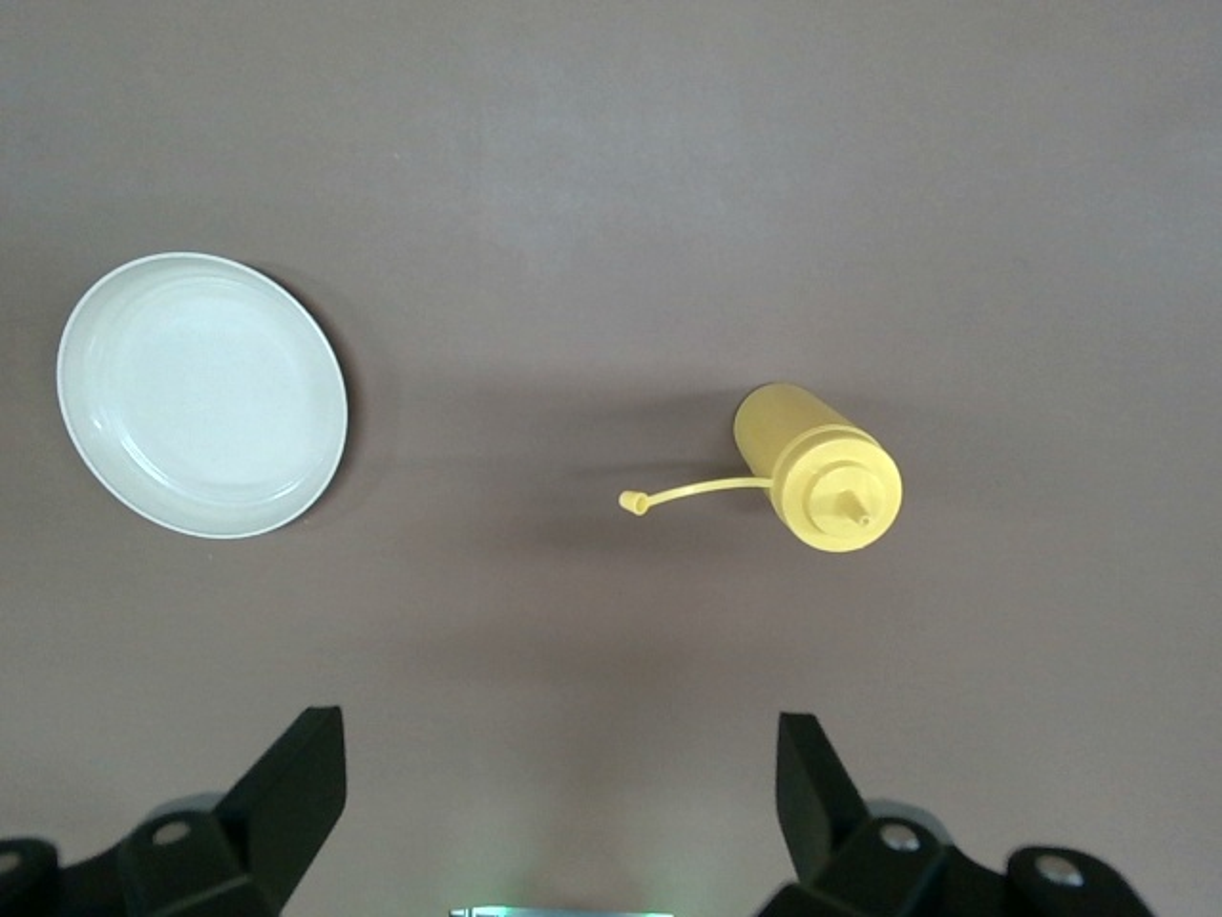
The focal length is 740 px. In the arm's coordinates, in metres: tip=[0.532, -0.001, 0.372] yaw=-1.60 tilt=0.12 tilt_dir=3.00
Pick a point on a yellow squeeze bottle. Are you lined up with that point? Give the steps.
Yellow squeeze bottle: pixel (833, 486)
Where the gripper would land: (601, 422)
Gap right in the picture ≈ 0.117 m
Gap up in the picture ≈ -0.002 m
Picture right, in the arm's axes = (cos(yaw), sin(yaw)) = (cos(-1.60), sin(-1.60)) = (-0.029, -1.000)
Picture up, in the arm's axes = (-sin(yaw), cos(yaw)) = (1.000, -0.029)
Move = gap right · picture right + gap up · picture up = 0.117 · (-0.029, -1.000) + (-0.002) · (1.000, -0.029) = (-0.005, -0.117) m
Goal = tip + move = (0.532, -0.001) + (-0.005, -0.117) = (0.527, -0.118) m
Length of the move = √((-0.005)² + (-0.117)²) = 0.117 m
Lined up (within 0.02 m)? 0.117 ≥ 0.02, so no
